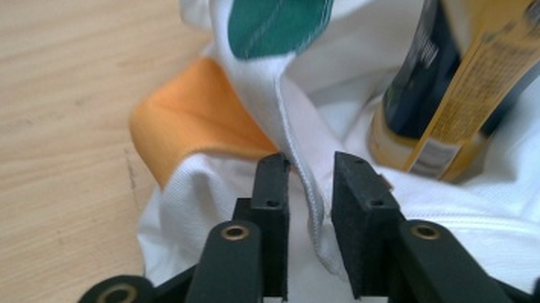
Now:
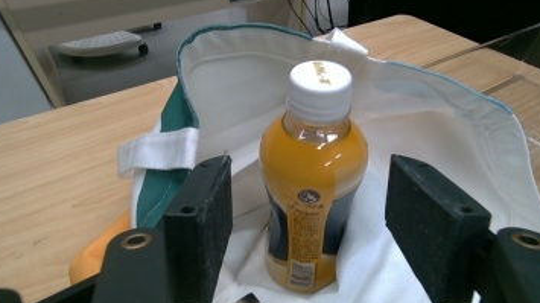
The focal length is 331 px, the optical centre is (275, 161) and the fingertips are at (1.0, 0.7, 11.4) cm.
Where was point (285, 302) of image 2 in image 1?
[433, 190]
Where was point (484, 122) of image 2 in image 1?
out of view
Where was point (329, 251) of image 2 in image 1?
[484, 130]
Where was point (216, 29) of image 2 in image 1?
out of view
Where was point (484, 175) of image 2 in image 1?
out of view
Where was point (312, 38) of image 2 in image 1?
out of view
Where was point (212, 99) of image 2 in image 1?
out of view
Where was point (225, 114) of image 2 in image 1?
out of view
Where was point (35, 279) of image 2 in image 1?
[83, 144]
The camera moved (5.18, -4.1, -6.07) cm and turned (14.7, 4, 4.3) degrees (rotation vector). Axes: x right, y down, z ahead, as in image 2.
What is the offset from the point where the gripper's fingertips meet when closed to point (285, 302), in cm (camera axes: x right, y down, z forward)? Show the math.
Match in image 1: (433, 190)
Lens distortion: small
Corrected for the turn = (433, 190) rotated by (-14.7, -4, -4.3) degrees = (418, 265)
Disparity in x = 418 - 285 = 133 px
Pixels from centre = 418 - 275 = 143 px
Depth = (focal length * move right - pixels from centre * move ahead) / disparity = (331 * 5.18 - 143 * (-6.07)) / 133 = (1714.58 - (-868.01)) / 133 = 2582.59 / 133 = 19.4 cm
Right of the camera = (x - centre x) * depth / focal length = (285 - 275) * 19.4 / 331 = 0.6 cm
Down from the camera = (y - centre y) * depth / focal length = (302 - 161) * 19.4 / 331 = 8.3 cm
From the fingertips = (right, down, depth) - fingertips = (0.6, 8.3, 19.4) - (1.0, 0.7, 11.4) = (-0.4, 7.6, 8.0) cm
If I closed now, would that point be between the fingertips? no
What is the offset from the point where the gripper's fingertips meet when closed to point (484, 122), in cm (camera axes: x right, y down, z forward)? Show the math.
Match in image 1: out of view, so can't triangulate
Depth by eye: about 22.6 cm
Right of the camera = (x - centre x) * depth / focal length = (484 - 275) * 22.6 / 331 = 14.3 cm
Down from the camera = (y - centre y) * depth / focal length = (122 - 161) * 22.6 / 331 = -2.7 cm
From the fingertips = (right, down, depth) - fingertips = (14.3, -2.7, 22.6) - (1.0, 0.7, 11.4) = (13.3, -3.4, 11.2) cm
If I closed now, would that point be between the fingertips? no
